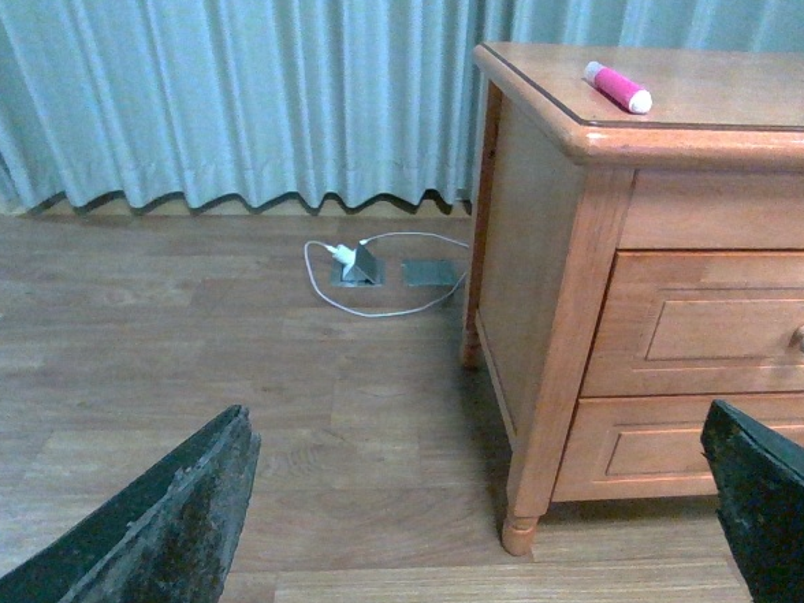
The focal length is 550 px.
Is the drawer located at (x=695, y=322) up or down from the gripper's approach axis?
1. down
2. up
1
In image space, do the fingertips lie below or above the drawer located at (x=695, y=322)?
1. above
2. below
2
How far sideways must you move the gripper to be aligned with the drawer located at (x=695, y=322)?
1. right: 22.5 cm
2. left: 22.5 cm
1
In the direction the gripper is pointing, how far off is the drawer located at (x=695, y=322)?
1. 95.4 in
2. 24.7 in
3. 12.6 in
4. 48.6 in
3
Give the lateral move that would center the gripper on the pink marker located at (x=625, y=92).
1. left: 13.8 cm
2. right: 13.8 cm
2
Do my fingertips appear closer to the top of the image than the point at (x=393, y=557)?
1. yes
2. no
1
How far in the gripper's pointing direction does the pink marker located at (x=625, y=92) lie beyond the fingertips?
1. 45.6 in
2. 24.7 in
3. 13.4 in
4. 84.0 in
3
